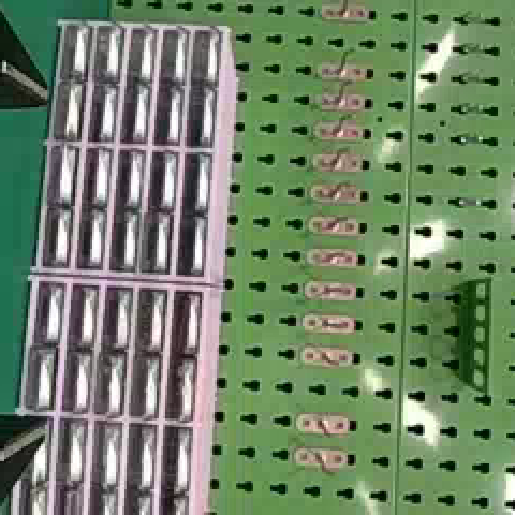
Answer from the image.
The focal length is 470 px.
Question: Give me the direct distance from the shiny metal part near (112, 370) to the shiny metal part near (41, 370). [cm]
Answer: 8.3

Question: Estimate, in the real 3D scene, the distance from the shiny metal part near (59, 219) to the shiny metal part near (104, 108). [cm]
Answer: 15.0

